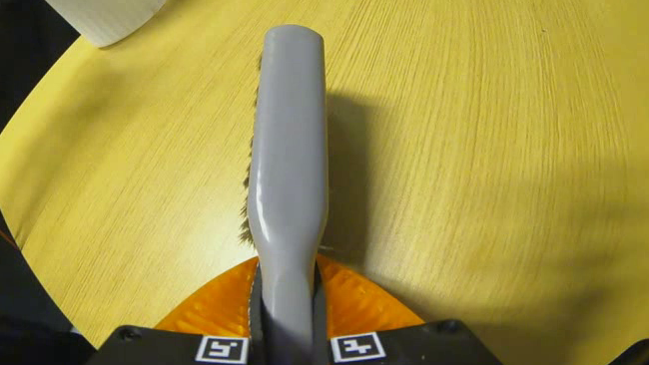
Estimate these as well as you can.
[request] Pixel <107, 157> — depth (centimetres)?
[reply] 20.6 centimetres.
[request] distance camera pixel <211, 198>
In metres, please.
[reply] It's 0.170 metres away.
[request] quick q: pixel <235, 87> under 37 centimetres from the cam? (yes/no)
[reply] yes
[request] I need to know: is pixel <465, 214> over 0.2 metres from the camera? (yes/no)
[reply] no
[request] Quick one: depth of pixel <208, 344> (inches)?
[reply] Depth: 2.8 inches.
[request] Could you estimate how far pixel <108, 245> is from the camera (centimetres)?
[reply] Roughly 17.3 centimetres from the viewpoint.
